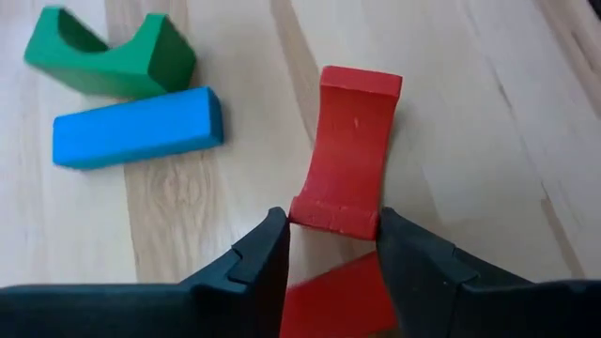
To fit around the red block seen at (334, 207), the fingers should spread 3cm.
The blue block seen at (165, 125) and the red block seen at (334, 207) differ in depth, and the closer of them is the red block.
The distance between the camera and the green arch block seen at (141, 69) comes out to 12cm.
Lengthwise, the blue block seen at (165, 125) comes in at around 8cm.
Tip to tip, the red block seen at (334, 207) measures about 6cm.
